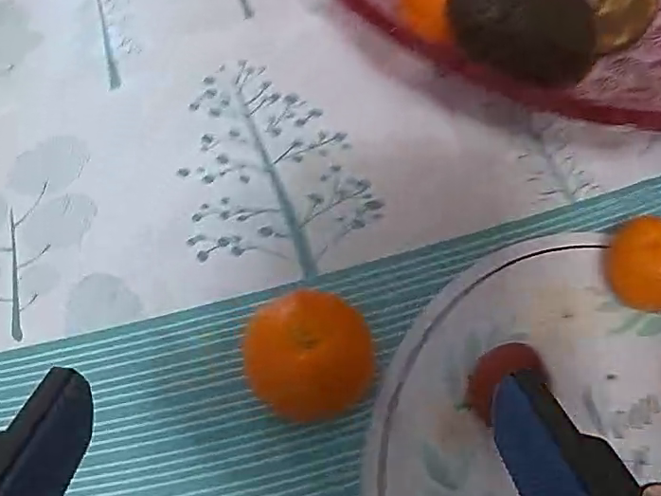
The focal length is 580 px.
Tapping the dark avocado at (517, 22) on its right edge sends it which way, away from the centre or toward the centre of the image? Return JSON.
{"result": "toward the centre"}
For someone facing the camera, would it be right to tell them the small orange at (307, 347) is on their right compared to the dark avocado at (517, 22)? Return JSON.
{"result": "yes"}
